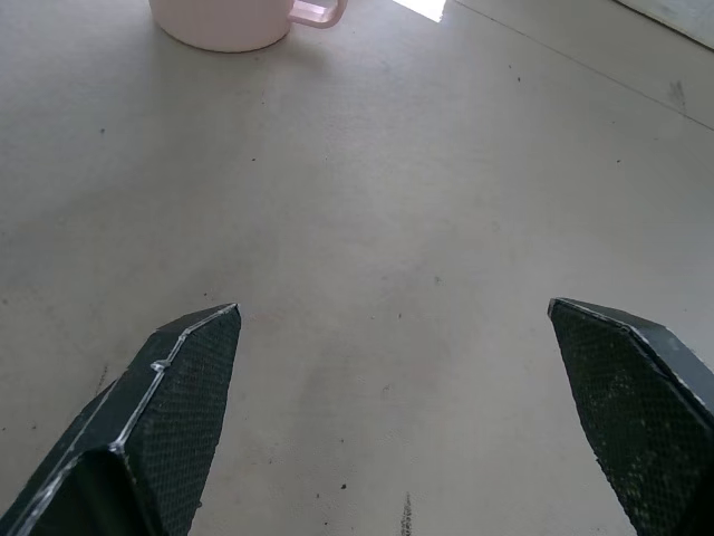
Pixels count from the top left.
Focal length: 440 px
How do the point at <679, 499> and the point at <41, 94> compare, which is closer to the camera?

The point at <679, 499>

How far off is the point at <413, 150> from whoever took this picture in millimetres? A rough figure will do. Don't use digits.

Two hundred eleven millimetres

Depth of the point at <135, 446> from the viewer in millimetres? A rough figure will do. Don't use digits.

Fifty-seven millimetres

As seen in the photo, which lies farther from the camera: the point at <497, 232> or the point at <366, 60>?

The point at <366, 60>

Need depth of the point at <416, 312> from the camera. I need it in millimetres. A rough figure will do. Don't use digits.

One hundred sixty-seven millimetres

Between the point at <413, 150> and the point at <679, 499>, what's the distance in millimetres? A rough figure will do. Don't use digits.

One hundred seventy-five millimetres

